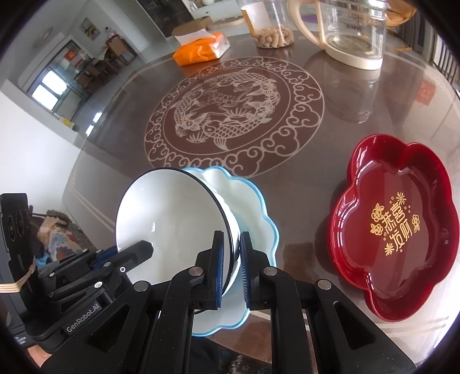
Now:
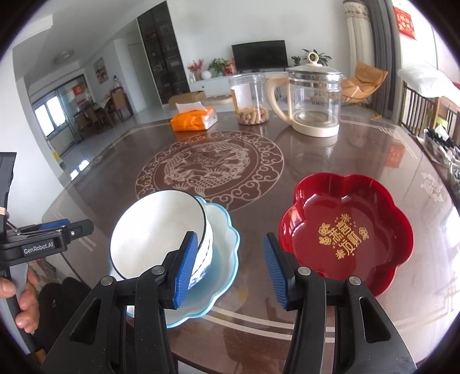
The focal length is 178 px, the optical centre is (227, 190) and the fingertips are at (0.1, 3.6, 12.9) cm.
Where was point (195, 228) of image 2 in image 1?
[220, 227]
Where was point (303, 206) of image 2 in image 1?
[357, 177]
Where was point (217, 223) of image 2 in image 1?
[248, 201]
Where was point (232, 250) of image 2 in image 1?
[271, 246]
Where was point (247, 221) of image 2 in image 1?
[285, 187]
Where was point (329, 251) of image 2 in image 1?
[379, 244]
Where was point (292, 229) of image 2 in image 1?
[345, 210]
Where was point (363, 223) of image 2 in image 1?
[417, 208]
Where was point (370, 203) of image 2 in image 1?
[428, 182]
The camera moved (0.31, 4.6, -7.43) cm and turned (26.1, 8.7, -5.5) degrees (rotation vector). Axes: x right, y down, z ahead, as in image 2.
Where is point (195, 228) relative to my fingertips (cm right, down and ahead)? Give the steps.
Match in image 1: (220, 227)
Lens distortion: small
Without the rotation = (220, 227) rotated by (-26.1, -8.7, 5.5) degrees = (178, 328)
Shift in y = 328 − 228 = 100 px
Pixels from centre = 328 − 190 = 138 px
Depth = (focal length × move down − pixels from centre × move ahead) ÷ shift = (178 × 4.6 − 138 × (-7.43)) ÷ 100 = (818.8 − (-1025.34)) ÷ 100 = 1844.14 ÷ 100 = 18.4 cm
Right of the camera ≈ -3.4 cm
Down from the camera ≈ 4.1 cm
From the fingertips = (right, down, depth) − fingertips = (-3.4, 4.1, 18.4) − (0.1, 3.6, 12.9) = (-3.5, 0.5, 5.5) cm
Would the fingertips close on that exact spot? no
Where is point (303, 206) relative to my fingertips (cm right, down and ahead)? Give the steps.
Match in image 1: (357, 177)
Lens distortion: significant, but it mostly cancels in the depth
Without the rotation = (357, 177) rotated by (-26.1, -8.7, 5.5) degrees = (325, 271)
Shift in y = 271 − 206 = 65 px
Pixels from centre = 271 − 190 = 81 px
Depth = (focal length × move down − pixels from centre × move ahead) ÷ shift = (178 × 4.6 − 81 × (-7.43)) ÷ 65 = (818.8 − (-601.83)) ÷ 65 = 1420.63 ÷ 65 = 21.9 cm
Right of the camera ≈ 10.0 cm
Down from the camera ≈ 2.1 cm
From the fingertips = (right, down, depth) − fingertips = (10.0, 2.1, 21.9) − (0.1, 3.6, 12.9) = (9.9, -1.5, 9.0) cm
Would the fingertips close on that exact spot? no
